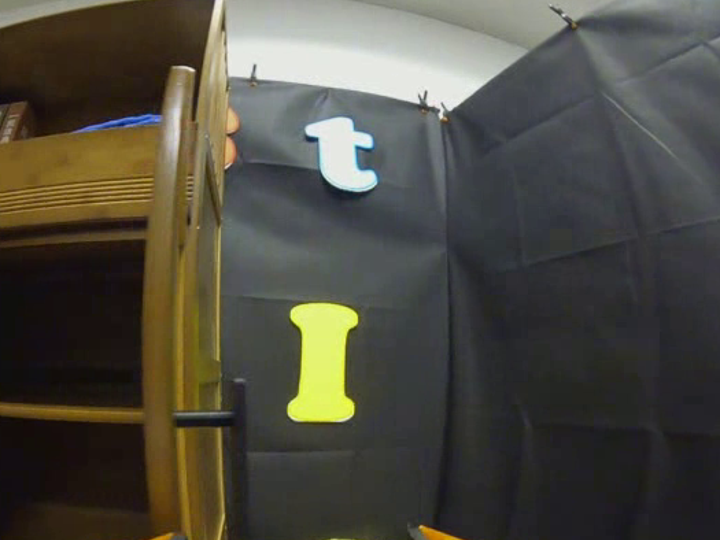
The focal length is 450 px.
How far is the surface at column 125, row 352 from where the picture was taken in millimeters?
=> 703
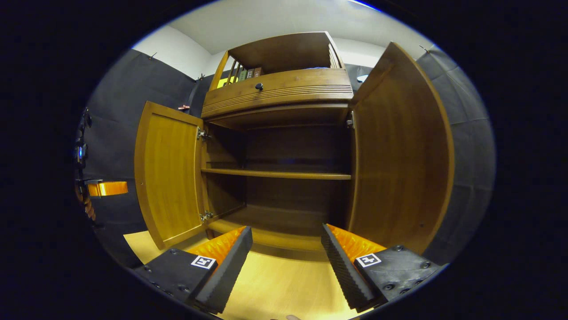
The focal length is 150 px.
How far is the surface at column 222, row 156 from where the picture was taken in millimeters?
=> 627
